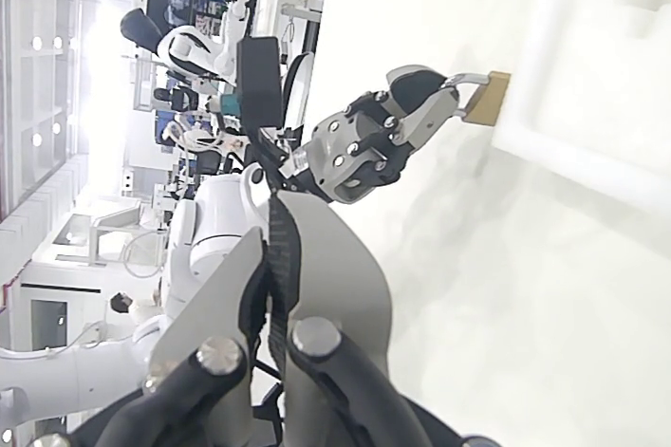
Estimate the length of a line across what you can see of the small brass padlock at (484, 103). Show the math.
Real span: about 4.0 cm
Endpoints: (477, 124), (495, 71)
Apparent span = sqrt((495 - 477)^2 + (124 - 71)^2) = 56 px
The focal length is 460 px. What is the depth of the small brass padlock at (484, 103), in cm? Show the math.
Distance from the camera = focal length * real span / apparent span = 460 * 4.0 / 56 = 32.9 cm
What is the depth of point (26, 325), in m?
5.477
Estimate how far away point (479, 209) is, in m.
0.378
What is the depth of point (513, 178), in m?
0.340
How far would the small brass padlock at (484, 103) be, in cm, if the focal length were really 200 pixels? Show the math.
Distance from the camera = focal length * real span / apparent span = 200 * 4.0 / 56 = 14.3 cm
